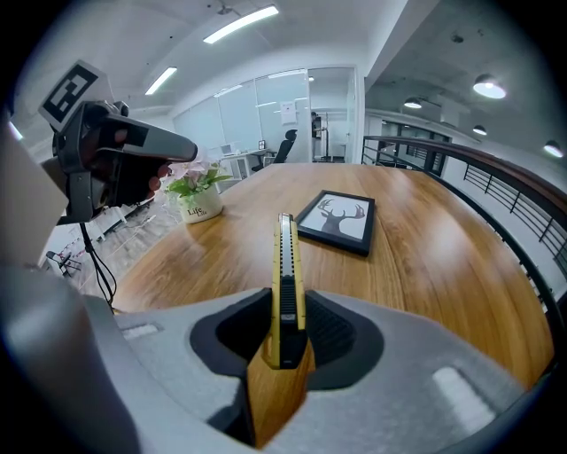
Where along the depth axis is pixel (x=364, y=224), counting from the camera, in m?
0.247 meters.

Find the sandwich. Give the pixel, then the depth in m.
No sandwich in view.

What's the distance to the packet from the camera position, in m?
Not found.

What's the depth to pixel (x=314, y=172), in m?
0.603 meters.

